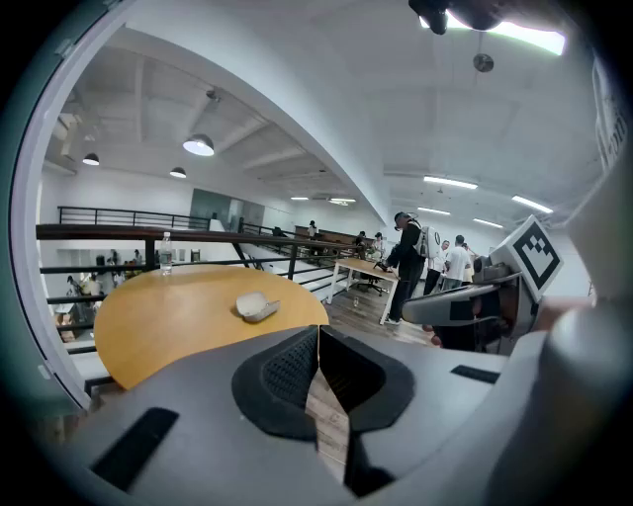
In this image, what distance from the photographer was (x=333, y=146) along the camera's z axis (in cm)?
171.7

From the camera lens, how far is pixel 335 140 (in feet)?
5.654

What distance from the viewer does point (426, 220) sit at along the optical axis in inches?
197.28

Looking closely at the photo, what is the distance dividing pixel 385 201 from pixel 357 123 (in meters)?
3.516

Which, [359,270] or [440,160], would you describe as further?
[440,160]

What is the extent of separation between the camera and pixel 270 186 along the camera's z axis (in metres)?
6.740

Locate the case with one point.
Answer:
(256,307)

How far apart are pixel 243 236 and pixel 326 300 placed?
169.3 centimetres

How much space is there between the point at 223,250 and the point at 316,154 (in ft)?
12.505

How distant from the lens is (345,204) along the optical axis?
6103 mm

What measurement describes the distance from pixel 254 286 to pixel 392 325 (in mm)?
2084

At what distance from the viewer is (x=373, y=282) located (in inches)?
144.03

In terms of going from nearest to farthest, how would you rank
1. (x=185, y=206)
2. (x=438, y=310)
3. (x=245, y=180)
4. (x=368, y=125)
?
(x=438, y=310) < (x=368, y=125) < (x=185, y=206) < (x=245, y=180)

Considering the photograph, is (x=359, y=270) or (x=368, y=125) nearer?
(x=359, y=270)

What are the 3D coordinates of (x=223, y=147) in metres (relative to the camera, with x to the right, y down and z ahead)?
(-3.129, -3.496, 3.892)

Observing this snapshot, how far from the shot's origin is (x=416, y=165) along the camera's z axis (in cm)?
323.5

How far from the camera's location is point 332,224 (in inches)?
248.17

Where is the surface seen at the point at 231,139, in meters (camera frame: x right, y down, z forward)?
(-2.557, -3.397, 3.508)
